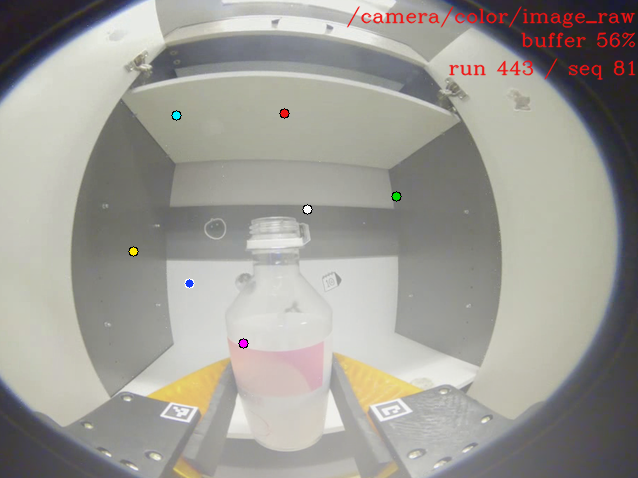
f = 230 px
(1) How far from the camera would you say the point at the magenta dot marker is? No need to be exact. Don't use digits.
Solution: Eleven centimetres
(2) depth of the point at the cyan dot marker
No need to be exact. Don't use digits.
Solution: Twenty-five centimetres
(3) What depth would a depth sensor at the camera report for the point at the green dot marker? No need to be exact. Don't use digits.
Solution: Fifty-one centimetres
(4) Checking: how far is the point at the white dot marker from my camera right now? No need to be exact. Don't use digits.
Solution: Forty-four centimetres
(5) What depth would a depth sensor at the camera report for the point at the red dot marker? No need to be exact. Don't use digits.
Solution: Thirty centimetres
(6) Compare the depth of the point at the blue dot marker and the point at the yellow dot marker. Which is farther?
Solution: The point at the blue dot marker
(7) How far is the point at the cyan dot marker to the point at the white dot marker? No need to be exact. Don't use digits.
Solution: Thirty-two centimetres
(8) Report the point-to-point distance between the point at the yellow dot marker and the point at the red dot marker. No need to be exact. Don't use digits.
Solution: Thirty-four centimetres
